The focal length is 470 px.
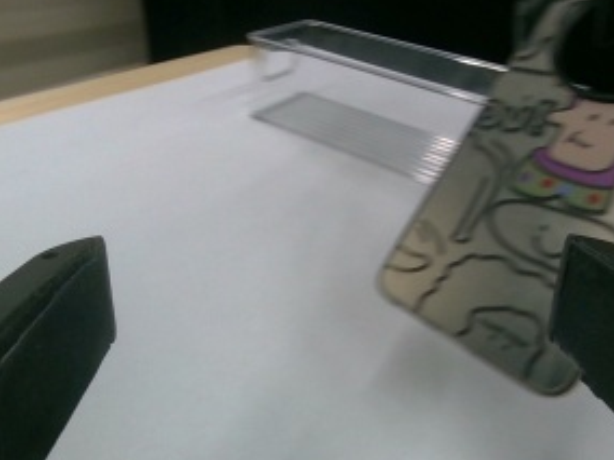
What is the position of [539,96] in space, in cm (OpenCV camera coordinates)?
(9.2, -5.4, 19.0)

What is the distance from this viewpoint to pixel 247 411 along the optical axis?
0.193 metres

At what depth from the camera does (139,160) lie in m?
0.350

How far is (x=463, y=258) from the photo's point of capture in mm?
182

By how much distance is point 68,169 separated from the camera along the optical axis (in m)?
0.327

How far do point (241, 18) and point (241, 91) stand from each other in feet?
3.473

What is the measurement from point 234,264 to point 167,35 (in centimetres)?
130.9

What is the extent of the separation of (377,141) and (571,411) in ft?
0.867

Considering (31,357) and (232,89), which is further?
(232,89)

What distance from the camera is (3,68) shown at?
138.1 cm

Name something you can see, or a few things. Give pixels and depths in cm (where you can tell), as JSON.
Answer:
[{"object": "clear box", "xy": [366, 72]}, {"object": "phone case", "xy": [517, 234], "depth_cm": 17.6}]

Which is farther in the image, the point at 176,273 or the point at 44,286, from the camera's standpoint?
the point at 176,273

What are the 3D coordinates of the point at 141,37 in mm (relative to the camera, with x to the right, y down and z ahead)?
(-641, -745, 1772)

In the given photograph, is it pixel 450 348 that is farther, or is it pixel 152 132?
pixel 152 132

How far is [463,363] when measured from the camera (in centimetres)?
22.8

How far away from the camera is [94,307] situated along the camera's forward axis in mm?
83

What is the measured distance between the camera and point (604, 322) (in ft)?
0.271

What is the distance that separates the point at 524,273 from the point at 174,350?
0.150m
